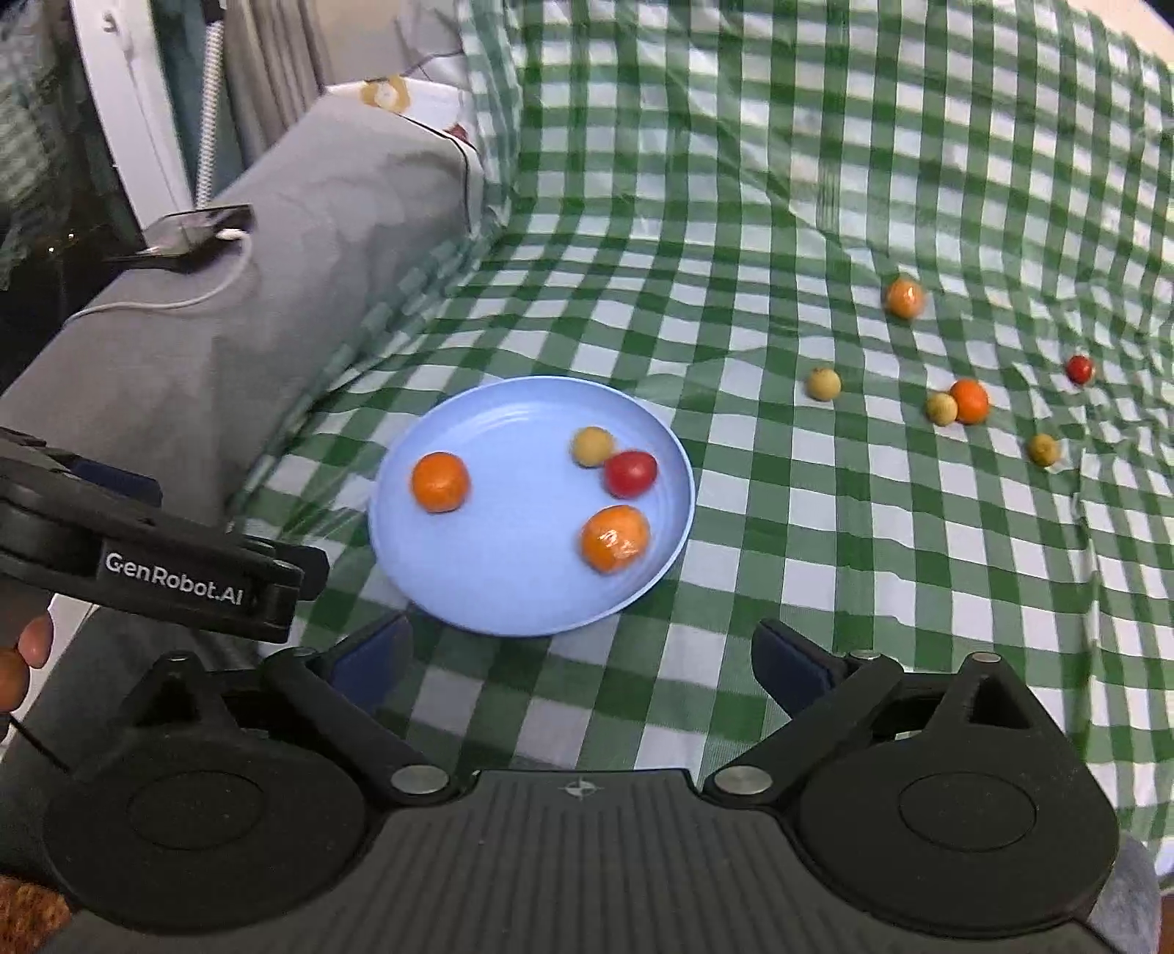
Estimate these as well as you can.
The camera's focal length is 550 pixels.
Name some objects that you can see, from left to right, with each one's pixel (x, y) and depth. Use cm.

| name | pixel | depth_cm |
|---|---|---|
| black smartphone | [182, 241] | 29.8 |
| gray sofa | [354, 197] | 40.5 |
| orange fruit | [440, 481] | 32.9 |
| light blue plate | [508, 563] | 32.0 |
| small yellow fruit | [591, 446] | 35.2 |
| orange fruit | [615, 535] | 30.1 |
| red ball | [626, 474] | 33.1 |
| small yellow fruit | [822, 384] | 39.4 |
| orange fruit | [905, 298] | 44.7 |
| small yellow fruit | [941, 409] | 37.0 |
| orange fruit | [971, 399] | 36.5 |
| small yellow fruit | [1043, 449] | 34.1 |

